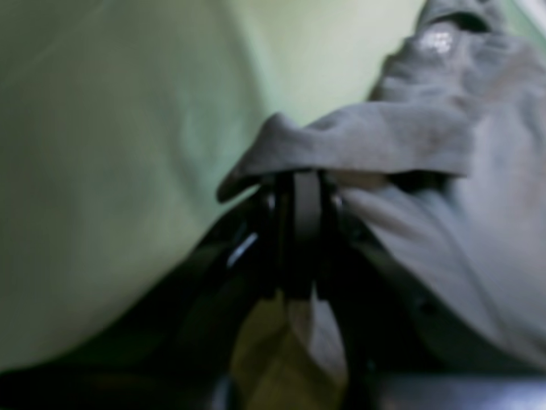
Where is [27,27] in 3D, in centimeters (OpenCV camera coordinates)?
(-17.0, -12.4, 22.3)

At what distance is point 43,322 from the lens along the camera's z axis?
7.33 inches

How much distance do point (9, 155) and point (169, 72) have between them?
119 mm

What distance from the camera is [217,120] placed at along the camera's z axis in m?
0.25

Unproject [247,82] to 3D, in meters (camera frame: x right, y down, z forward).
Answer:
(-0.021, -0.103, 0.263)

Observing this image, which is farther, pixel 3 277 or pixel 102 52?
pixel 102 52

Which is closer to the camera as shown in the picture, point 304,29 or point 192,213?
point 192,213

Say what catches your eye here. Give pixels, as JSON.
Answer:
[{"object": "shirt", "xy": [489, 200]}]

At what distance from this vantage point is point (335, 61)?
0.30 meters

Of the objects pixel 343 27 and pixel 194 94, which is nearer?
pixel 194 94

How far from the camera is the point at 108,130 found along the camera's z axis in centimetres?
22.2

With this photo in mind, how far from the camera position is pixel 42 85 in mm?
217

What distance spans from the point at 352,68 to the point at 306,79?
0.06 m

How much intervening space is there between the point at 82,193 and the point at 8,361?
0.10 m

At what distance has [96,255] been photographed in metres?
0.20

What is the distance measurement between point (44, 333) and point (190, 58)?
0.704ft

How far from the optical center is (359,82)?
11.77 inches

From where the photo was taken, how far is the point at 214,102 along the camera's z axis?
0.25m
